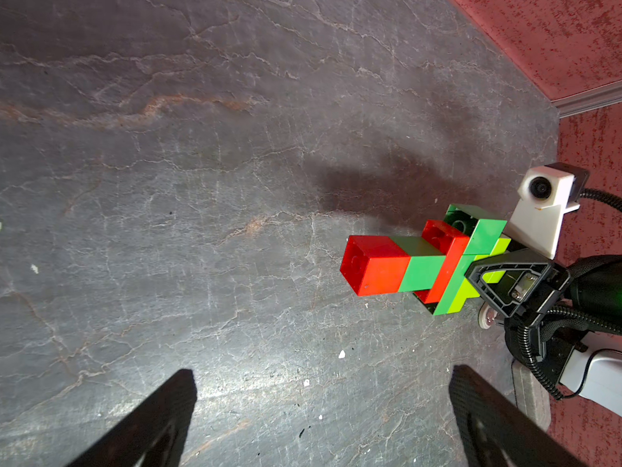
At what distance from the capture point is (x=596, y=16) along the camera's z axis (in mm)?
397

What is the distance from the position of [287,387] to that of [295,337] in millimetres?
46

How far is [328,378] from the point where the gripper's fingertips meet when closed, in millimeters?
216

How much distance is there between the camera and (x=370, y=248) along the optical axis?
0.193m

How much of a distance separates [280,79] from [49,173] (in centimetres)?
18.7

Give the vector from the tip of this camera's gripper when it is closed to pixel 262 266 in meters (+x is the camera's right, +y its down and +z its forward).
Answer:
(-0.049, -0.021, 0.151)

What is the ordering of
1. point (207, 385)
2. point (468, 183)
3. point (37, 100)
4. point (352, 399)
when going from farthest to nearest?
point (468, 183)
point (352, 399)
point (207, 385)
point (37, 100)

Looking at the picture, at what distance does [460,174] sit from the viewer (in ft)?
1.322

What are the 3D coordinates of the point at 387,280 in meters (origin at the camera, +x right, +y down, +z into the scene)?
(0.058, 0.033, 0.194)

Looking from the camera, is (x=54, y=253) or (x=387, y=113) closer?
(x=54, y=253)

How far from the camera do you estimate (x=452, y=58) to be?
0.386 m

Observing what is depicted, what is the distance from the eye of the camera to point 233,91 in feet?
0.754

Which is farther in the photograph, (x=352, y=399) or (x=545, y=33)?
(x=545, y=33)

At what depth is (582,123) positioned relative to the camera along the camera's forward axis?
59.8 centimetres

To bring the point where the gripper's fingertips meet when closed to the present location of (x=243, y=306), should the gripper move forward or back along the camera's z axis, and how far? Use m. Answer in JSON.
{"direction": "forward", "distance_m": 0.143}

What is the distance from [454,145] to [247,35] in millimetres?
323

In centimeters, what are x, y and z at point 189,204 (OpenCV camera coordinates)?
(-9.7, -2.2, 21.5)

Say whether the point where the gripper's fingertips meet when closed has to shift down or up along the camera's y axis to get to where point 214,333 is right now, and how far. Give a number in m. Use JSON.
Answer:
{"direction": "down", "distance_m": 0.030}

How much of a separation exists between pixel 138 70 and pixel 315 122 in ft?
0.491

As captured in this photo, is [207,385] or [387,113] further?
[387,113]

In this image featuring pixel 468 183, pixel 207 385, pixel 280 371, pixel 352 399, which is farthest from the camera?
pixel 468 183

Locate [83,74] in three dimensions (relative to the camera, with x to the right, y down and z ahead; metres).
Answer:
(-0.152, -0.100, 0.182)

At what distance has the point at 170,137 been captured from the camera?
0.207 metres

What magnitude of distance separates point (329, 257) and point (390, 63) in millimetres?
240

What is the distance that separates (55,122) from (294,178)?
0.171m

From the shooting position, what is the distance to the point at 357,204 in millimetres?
301

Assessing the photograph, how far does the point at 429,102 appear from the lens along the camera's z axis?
0.362m
